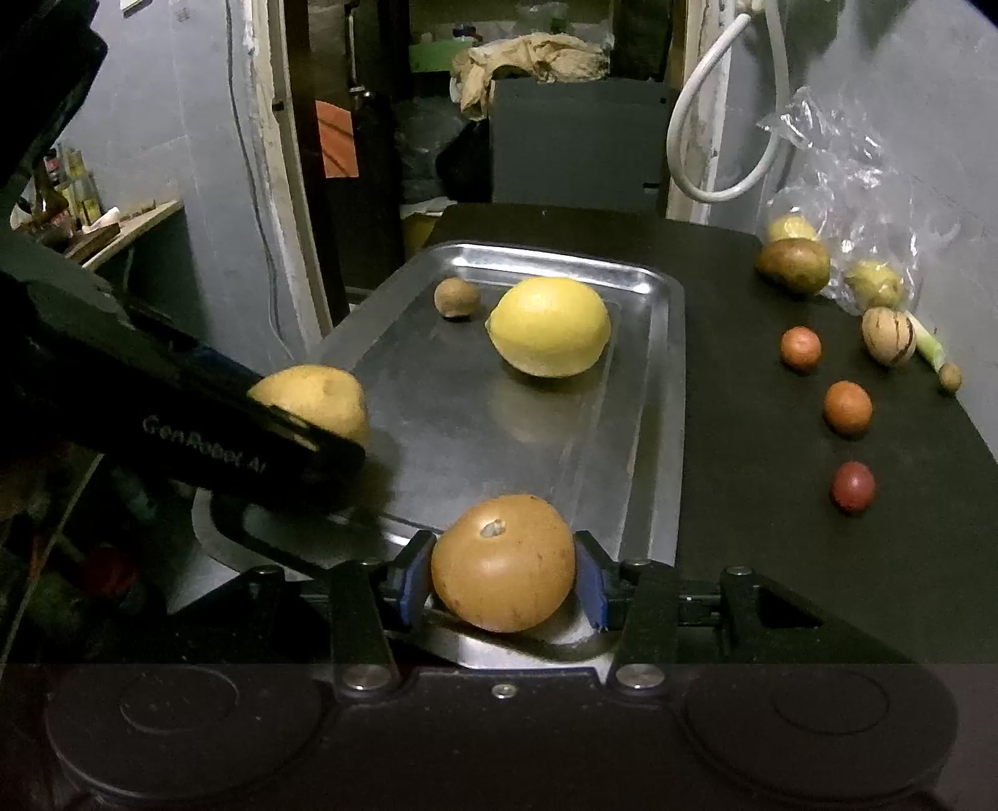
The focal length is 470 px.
> A scanner reads this picture one horizontal line at a time, beginning with the bottom line. Which of the small brown fruit at (455, 297) or the orange-brown round fruit at (504, 564) does it reach first?
The orange-brown round fruit
> Which of the small brown fruit at (455, 297) or the orange-brown round fruit at (504, 564) could the wrist camera touch with a shorter straight move?
The orange-brown round fruit
